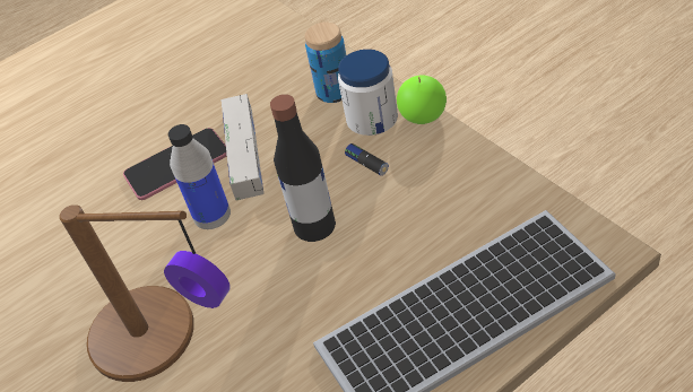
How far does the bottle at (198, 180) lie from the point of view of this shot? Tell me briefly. 109.7 cm or so.
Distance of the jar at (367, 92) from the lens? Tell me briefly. It's 118.2 cm away.
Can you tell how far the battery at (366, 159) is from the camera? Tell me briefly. Close to 119.3 cm.
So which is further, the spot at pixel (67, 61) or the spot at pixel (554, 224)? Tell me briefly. The farther one is the spot at pixel (67, 61).
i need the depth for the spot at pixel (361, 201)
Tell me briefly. The camera is 116.5 cm from the spot at pixel (361, 201).
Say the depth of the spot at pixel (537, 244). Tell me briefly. 104.9 cm, roughly.
